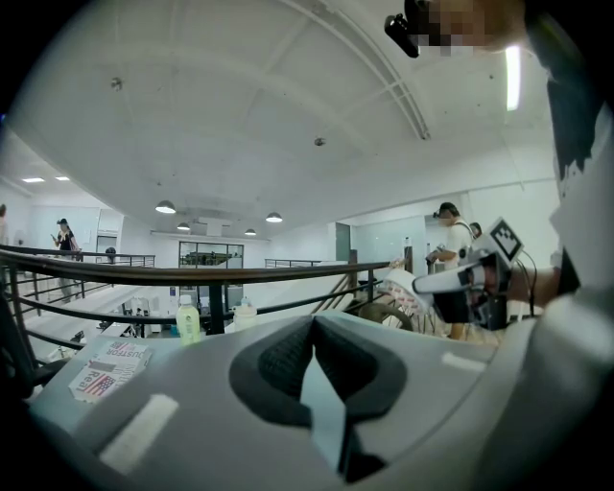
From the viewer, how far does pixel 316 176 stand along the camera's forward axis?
4240mm

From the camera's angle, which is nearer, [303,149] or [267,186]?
[303,149]

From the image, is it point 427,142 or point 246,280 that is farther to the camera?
point 427,142

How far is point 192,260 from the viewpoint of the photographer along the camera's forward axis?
17.287ft

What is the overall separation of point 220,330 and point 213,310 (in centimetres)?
10.9

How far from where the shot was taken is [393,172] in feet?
9.087

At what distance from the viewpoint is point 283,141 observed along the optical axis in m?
2.792

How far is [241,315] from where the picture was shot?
16.20 inches

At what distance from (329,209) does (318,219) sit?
50.6cm

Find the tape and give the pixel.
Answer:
[403, 288]

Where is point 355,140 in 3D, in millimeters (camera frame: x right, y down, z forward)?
(982, -2294, 2716)

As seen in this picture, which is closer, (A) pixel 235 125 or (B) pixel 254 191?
(A) pixel 235 125

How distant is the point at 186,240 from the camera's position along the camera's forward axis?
16.743 feet

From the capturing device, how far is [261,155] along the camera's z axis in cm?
316.3

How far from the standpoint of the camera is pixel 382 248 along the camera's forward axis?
14.704 feet

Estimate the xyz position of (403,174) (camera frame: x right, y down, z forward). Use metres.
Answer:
(1.978, -1.511, 2.616)

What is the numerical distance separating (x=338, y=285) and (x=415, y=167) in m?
3.081

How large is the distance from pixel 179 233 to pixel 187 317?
7080 millimetres
